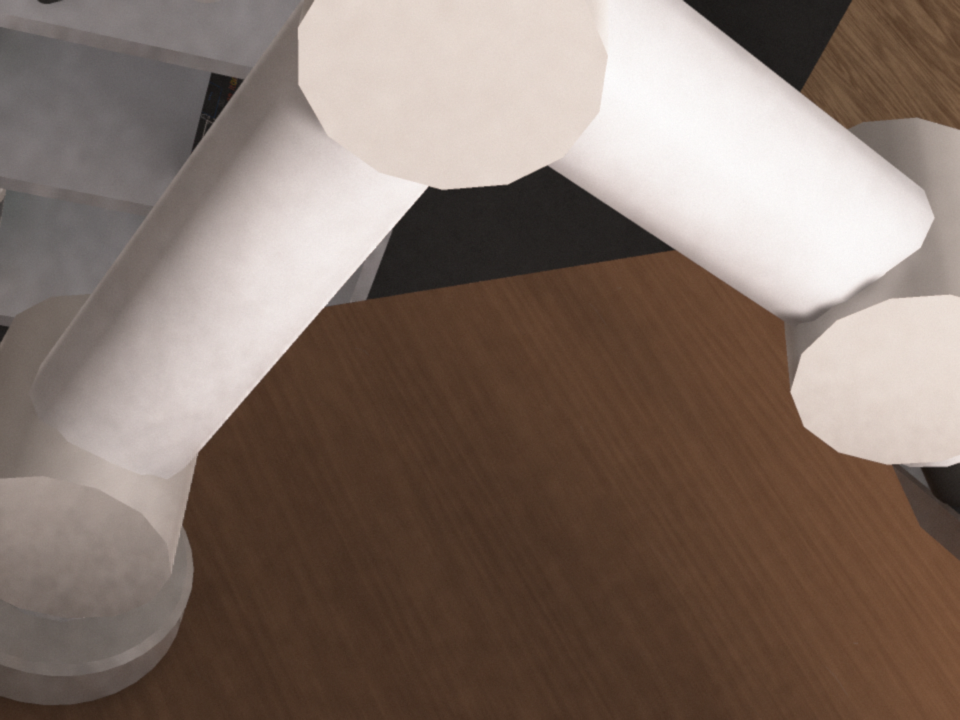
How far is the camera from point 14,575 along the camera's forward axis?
2.606 ft

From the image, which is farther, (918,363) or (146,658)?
(146,658)

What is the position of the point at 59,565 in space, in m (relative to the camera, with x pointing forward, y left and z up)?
(0.787, 0.189, -0.092)

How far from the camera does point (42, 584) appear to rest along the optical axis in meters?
0.80

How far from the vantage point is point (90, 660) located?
2.754 feet

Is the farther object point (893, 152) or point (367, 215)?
point (893, 152)

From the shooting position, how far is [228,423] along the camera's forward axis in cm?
100.7

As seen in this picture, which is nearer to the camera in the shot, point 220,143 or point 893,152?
point 220,143

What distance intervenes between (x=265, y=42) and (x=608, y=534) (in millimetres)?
855

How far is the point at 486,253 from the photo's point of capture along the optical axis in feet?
7.46

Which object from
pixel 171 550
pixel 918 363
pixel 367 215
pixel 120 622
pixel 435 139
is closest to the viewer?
pixel 435 139

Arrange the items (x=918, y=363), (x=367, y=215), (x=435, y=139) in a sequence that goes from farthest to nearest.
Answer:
(x=918, y=363) > (x=367, y=215) > (x=435, y=139)

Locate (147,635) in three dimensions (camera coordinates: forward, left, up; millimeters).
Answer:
(858, 163, -135)

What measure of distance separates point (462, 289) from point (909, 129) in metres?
0.43

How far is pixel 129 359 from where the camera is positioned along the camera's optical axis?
0.72m

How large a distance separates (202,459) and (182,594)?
12.1cm

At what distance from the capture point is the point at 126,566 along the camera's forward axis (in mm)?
785

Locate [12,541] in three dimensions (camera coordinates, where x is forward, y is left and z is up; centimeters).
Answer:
(77.6, 20.7, -8.0)

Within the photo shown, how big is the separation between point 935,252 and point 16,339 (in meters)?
0.42

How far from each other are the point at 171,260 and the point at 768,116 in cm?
23.7

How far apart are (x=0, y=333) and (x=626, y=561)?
111.0cm

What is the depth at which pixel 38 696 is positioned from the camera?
0.84 metres

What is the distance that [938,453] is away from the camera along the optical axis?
0.76 m
